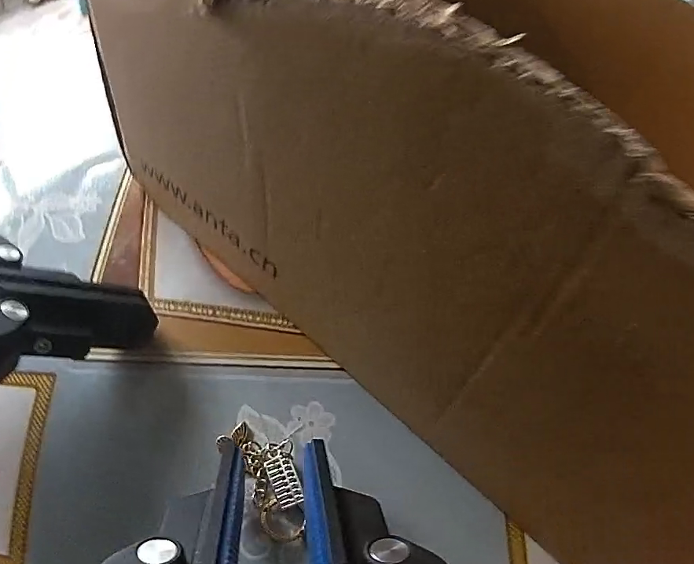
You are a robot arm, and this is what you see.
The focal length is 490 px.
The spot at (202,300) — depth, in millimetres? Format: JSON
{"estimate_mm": 172}
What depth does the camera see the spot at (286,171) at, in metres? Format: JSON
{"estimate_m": 0.110}
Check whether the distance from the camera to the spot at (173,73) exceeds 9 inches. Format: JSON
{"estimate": false}
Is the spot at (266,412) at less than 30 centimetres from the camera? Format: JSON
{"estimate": true}
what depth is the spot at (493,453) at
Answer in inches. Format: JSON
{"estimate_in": 4.5}
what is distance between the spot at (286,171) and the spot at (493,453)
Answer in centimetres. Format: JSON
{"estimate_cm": 8.7}
